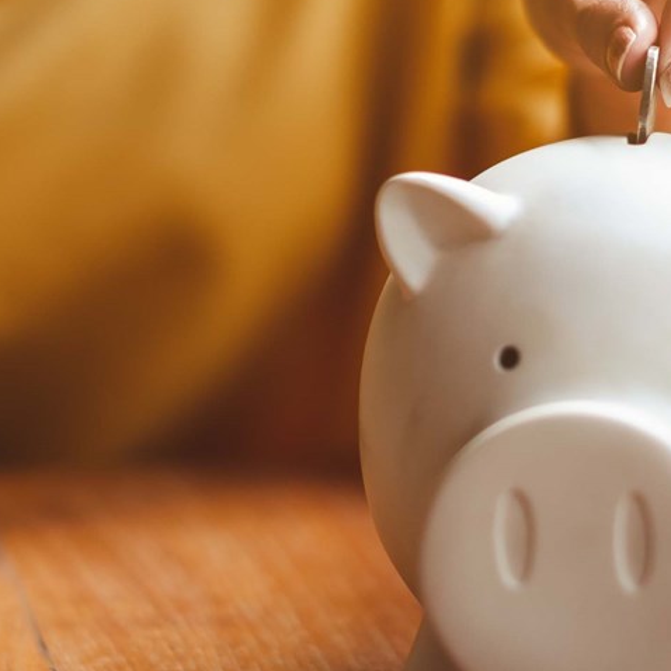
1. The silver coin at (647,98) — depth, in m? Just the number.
0.425
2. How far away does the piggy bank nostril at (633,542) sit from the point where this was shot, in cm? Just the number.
38.2
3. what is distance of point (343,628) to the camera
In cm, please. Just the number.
50.0
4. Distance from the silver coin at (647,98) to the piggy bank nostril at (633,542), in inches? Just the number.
3.5
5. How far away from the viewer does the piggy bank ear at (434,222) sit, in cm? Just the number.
41.1
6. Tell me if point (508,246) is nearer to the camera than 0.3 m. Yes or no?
no
